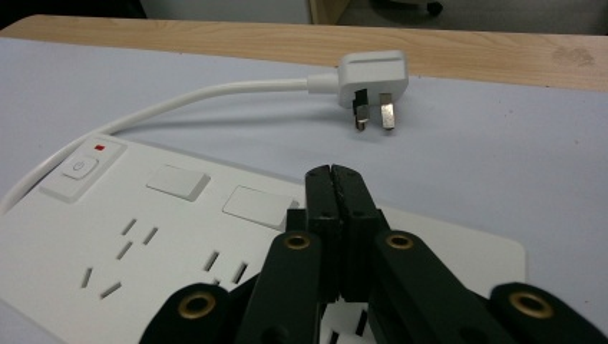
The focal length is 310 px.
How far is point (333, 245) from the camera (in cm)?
7.7
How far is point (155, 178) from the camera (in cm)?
14.5
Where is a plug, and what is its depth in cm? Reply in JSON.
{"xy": [372, 72], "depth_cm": 15.9}
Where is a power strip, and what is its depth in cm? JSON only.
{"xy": [146, 220], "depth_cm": 13.1}
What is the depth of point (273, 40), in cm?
30.9
